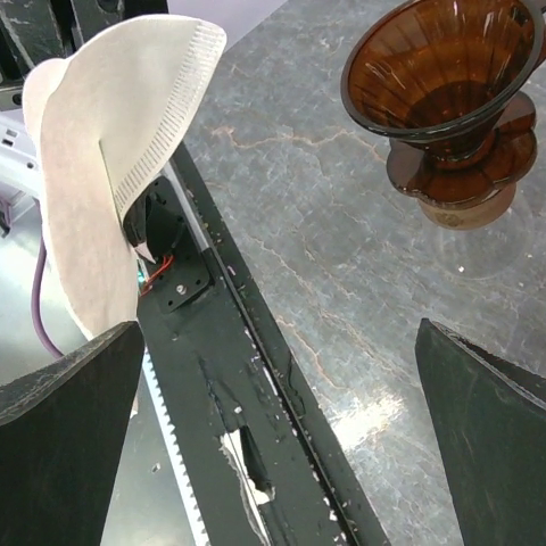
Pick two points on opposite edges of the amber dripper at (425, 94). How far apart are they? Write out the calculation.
Actual span ≈ 12.2 cm
Edge pixels: (343, 74), (534, 122)
Span in pixels = √((534 − 343)² + (122 − 74)²) = 197 px
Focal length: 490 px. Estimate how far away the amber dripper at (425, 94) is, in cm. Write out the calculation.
Depth = focal length × actual span / span in pixels = 490 × 12.2 / 197 = 30.3 cm
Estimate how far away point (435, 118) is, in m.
0.317
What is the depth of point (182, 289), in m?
0.550
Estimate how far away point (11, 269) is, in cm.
73.3
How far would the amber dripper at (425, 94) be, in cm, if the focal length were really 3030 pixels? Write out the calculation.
Depth = focal length × actual span / span in pixels = 3030 × 12.2 / 197 = 187.6 cm
